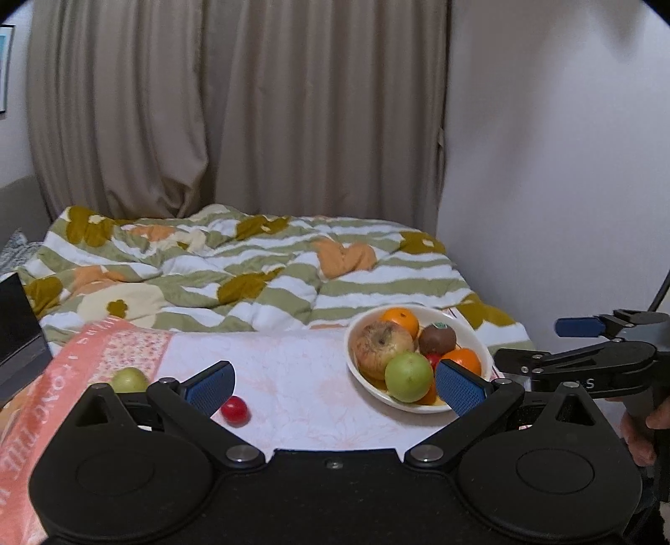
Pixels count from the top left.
What distance is the spot at pixel column 325, row 94 from the camera at in m? Reply in plain English.
The z-distance from the camera to the spot at pixel column 325, row 94 is 1.177 metres.
Compute the depth of the spot at pixel column 69, row 305 in camera coordinates. Report lengths in m. Reply in plain English.
From the viewpoint of this photo, the spot at pixel column 69, row 305 is 0.683 metres away.
What's the distance from my viewpoint to the spot at pixel column 418, row 164 in m? Reply in plain English.
The z-distance from the camera to the spot at pixel column 418, row 164 is 1.408 metres.
Depth comparison between the spot at pixel column 329, row 381 and the spot at pixel column 310, row 240: which is farther? Reply in plain English.
Of the spot at pixel column 329, row 381 and the spot at pixel column 310, row 240, the one farther from the camera is the spot at pixel column 310, row 240.
What's the spatial distance between the spot at pixel column 310, row 240 and the spot at pixel column 325, row 94 in m? Reply in plain English.
The spot at pixel column 310, row 240 and the spot at pixel column 325, row 94 sit about 0.681 metres from each other.
Compared with the spot at pixel column 555, row 243, is the spot at pixel column 289, row 158 farther from the camera?
yes
Report the point-to-point distance between the spot at pixel column 69, row 305 and the spot at pixel column 555, row 243. Report lengths in m. Reply in plain English.
Taking depth into account, the spot at pixel column 69, row 305 and the spot at pixel column 555, row 243 are 1.427 metres apart.
